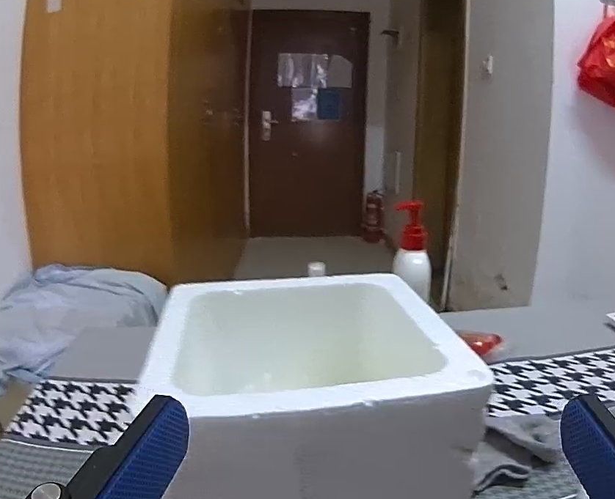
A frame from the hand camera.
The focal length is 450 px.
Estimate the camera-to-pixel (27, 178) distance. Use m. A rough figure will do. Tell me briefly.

Its depth is about 1.4 meters.

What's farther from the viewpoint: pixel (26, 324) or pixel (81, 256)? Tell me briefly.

Pixel (81, 256) is the farther one.

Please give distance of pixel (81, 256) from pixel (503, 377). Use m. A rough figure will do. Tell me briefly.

Looks like 1.5 meters.

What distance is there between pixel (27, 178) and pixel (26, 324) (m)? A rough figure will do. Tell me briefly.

0.6 meters

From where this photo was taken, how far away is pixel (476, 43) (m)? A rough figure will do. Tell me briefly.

That's 1.9 meters.

